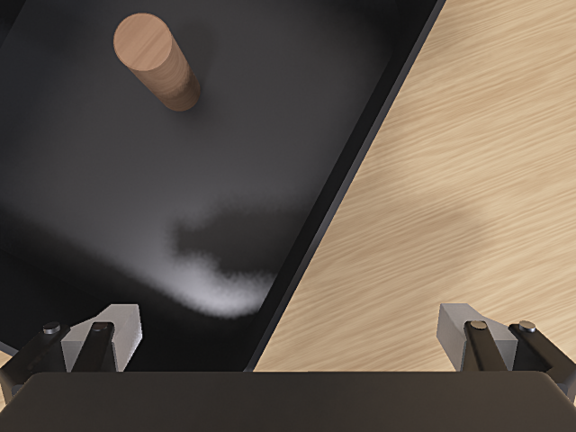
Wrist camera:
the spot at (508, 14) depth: 0.256 metres
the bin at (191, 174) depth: 0.247 metres
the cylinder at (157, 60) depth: 0.177 metres
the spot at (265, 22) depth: 0.248 metres
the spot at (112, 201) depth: 0.245 metres
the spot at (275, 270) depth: 0.248 metres
